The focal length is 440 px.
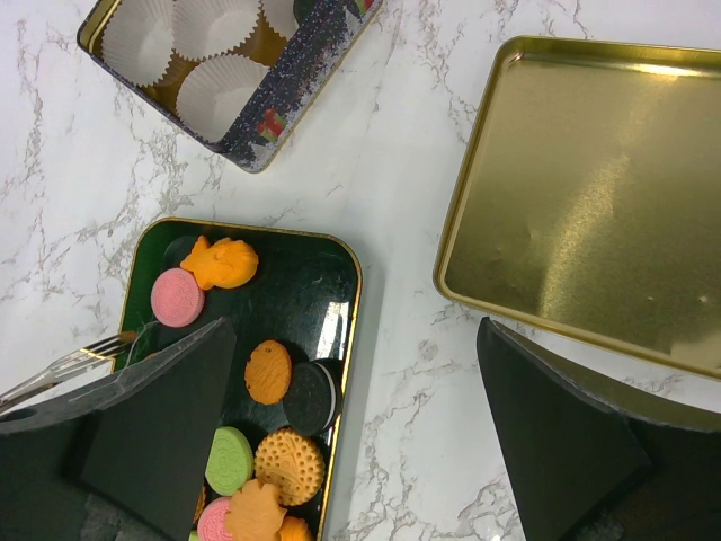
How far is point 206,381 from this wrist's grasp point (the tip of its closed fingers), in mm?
49

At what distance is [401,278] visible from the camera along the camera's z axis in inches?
11.55

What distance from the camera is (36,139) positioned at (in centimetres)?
41.1

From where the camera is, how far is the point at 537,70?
28.0 centimetres

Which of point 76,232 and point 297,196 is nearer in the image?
point 297,196

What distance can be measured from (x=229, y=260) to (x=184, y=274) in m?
0.046

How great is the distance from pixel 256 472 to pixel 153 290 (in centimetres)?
15.6

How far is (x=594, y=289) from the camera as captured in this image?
0.254 meters

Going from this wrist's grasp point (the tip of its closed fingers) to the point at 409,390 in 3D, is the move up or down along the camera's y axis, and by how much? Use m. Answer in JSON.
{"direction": "down", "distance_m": 0.056}

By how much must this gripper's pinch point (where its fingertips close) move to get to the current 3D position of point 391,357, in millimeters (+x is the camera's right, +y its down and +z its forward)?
(23, 36, 140)

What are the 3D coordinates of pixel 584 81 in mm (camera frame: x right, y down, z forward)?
(140, -118, 271)

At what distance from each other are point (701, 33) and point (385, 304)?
24.9 cm

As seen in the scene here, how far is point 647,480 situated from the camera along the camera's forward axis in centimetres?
6.2

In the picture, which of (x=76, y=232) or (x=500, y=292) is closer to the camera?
(x=500, y=292)

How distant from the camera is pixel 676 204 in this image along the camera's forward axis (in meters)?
0.247

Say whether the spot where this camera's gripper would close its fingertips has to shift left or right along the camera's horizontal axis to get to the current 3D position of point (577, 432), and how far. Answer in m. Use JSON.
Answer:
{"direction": "right", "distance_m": 0.043}

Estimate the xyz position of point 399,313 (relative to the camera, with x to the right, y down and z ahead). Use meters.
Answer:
(0.027, 0.028, 0.291)

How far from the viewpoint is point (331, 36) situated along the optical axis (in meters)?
0.297

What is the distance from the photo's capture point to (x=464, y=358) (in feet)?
0.904

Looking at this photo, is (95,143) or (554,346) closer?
(554,346)

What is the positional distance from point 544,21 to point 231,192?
0.249m

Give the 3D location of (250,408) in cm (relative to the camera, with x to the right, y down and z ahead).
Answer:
(-7.6, 9.7, 30.9)

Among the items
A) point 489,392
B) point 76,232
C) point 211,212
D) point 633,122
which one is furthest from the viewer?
point 76,232

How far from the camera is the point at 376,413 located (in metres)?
0.288

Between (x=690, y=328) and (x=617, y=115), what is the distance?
5.11 inches

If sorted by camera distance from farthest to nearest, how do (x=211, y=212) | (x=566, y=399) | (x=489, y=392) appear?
(x=211, y=212)
(x=489, y=392)
(x=566, y=399)

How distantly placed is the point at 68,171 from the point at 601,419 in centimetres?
45.6
